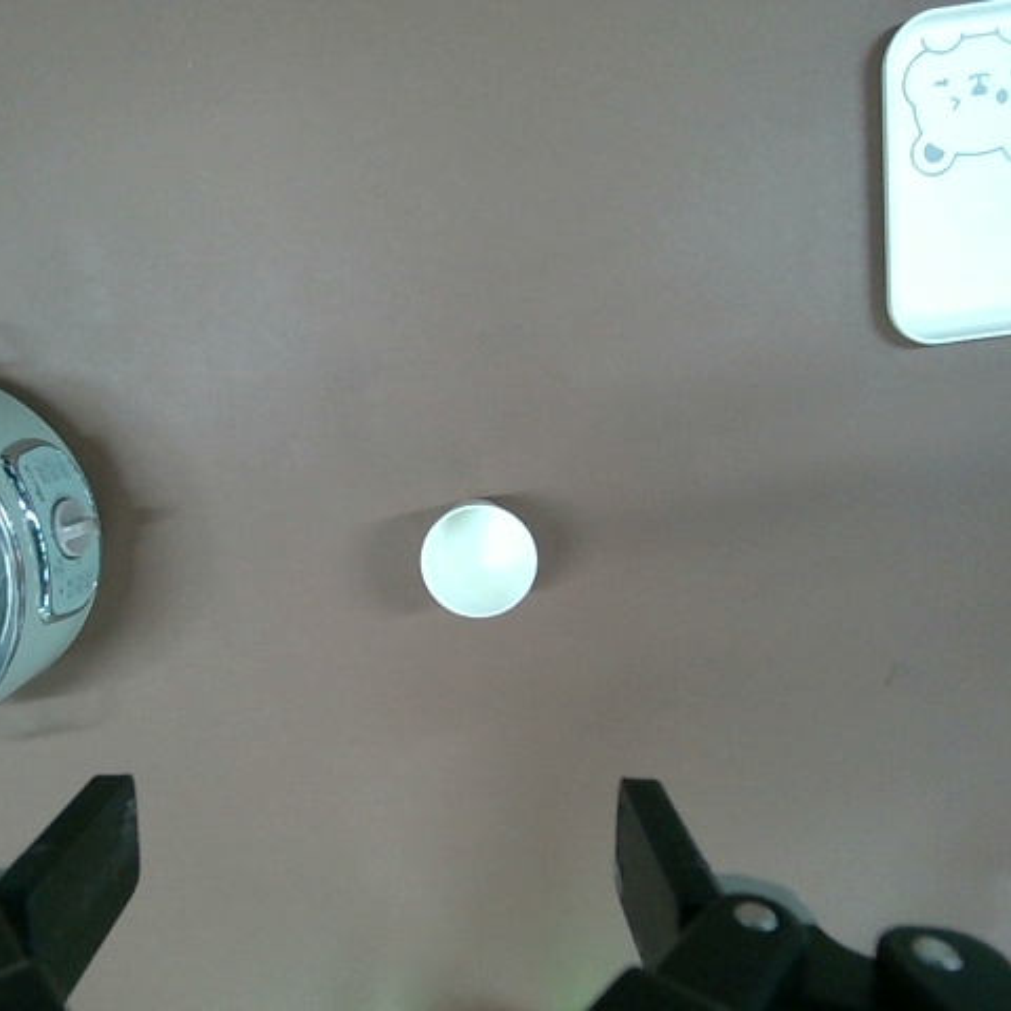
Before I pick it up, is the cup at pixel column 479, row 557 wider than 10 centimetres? No.
